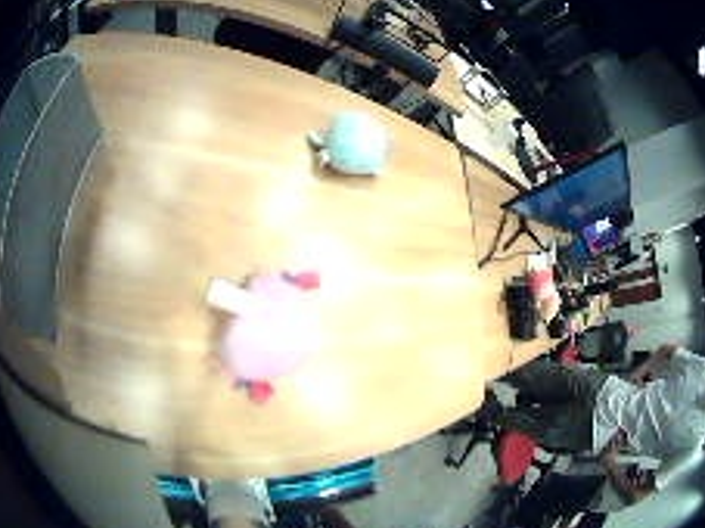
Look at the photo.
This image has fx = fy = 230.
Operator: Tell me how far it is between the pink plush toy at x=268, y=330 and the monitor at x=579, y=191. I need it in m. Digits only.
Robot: 0.804
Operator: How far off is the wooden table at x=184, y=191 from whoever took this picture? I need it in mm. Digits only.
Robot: 301
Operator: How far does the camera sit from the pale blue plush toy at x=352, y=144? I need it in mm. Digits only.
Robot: 345
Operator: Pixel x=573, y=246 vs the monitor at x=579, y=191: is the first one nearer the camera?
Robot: No.
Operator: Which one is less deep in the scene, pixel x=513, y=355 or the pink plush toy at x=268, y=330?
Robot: pink plush toy at x=268, y=330
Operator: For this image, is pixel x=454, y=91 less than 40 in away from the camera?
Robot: Yes.
